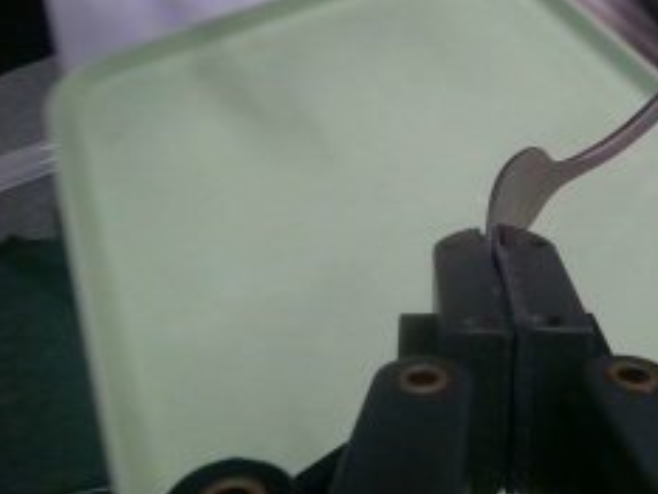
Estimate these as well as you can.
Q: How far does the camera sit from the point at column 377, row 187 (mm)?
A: 271 millimeters
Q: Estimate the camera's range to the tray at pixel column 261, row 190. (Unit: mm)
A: 284 millimeters
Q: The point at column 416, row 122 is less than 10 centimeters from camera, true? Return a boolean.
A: False
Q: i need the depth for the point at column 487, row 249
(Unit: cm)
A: 11.7 centimeters
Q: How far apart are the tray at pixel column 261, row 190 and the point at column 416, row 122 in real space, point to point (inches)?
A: 3.1 inches
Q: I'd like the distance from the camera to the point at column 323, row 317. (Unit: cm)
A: 23.9 centimeters
